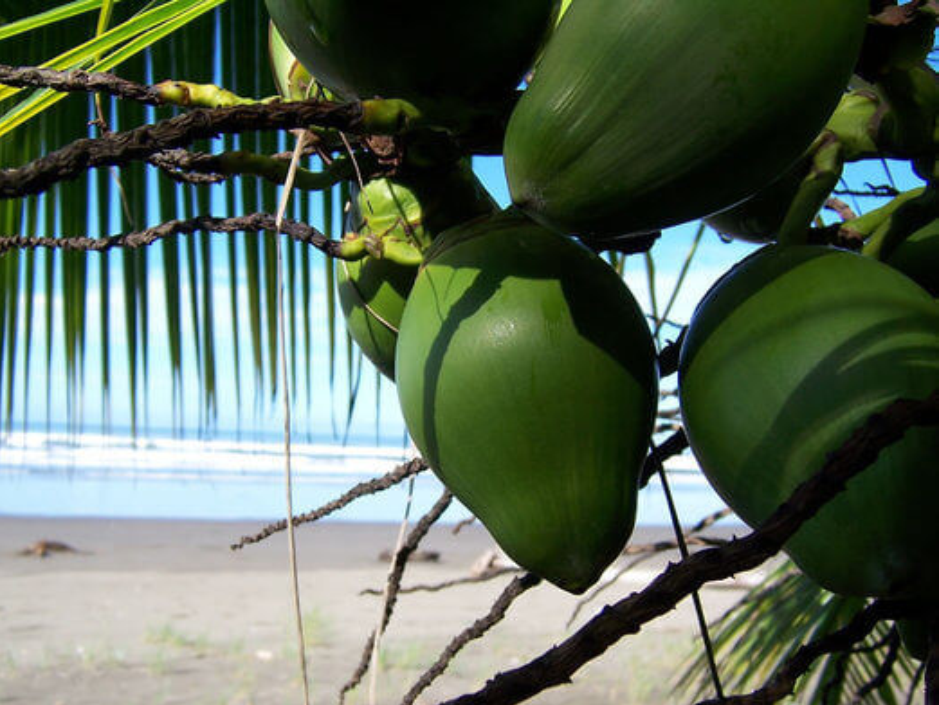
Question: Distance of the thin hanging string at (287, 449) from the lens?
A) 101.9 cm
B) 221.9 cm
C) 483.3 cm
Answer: A)

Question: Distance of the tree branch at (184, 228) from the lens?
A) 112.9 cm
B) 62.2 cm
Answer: A)

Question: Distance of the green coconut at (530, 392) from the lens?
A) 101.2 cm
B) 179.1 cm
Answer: A)

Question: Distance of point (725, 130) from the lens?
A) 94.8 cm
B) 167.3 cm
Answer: A)

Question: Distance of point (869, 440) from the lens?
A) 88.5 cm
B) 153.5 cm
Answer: A)

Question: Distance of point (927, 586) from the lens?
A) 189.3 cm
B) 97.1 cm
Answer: B)

